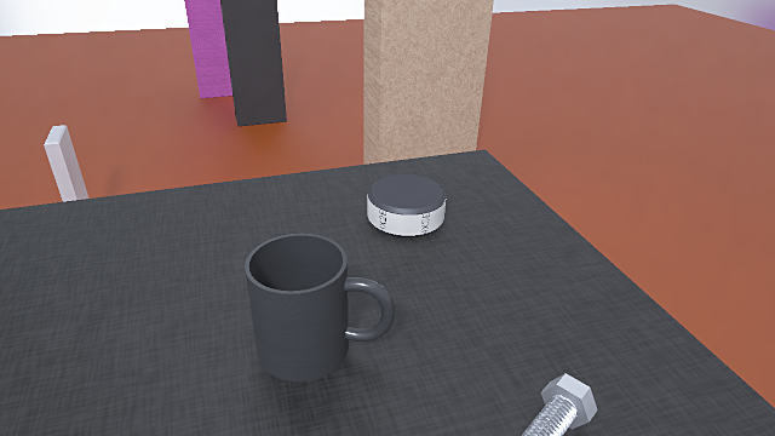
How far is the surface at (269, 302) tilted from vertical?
0°

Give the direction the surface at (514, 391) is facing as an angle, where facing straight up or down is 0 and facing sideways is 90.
0°

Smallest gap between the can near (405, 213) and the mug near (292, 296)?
14 centimeters

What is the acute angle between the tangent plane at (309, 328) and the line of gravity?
0°

